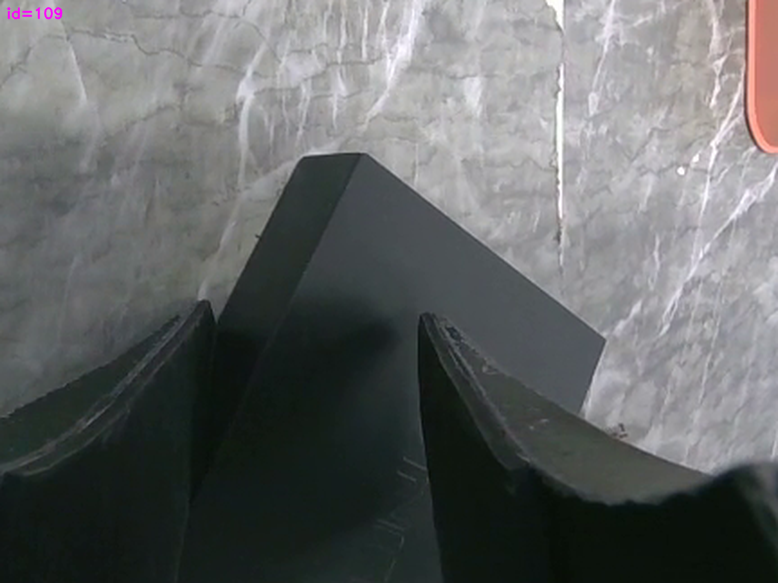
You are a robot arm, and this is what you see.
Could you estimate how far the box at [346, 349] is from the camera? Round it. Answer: about 0.15 metres
